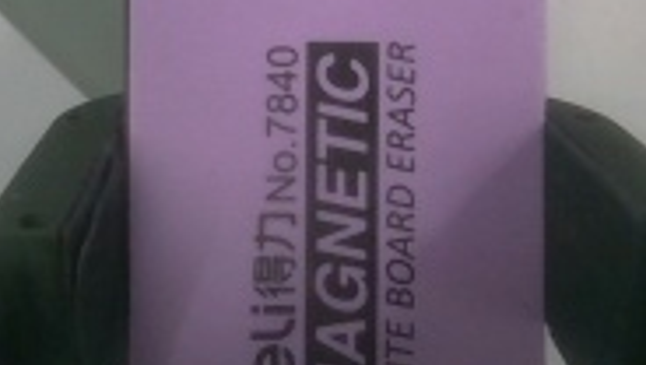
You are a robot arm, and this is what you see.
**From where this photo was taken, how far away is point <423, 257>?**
Roughly 8.3 cm.

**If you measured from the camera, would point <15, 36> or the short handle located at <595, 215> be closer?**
I'd need a view that shows the short handle, and this one doesn't.

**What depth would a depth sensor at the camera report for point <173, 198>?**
8.1 cm from the camera.

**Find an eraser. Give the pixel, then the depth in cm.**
<335, 159>, 8.2 cm

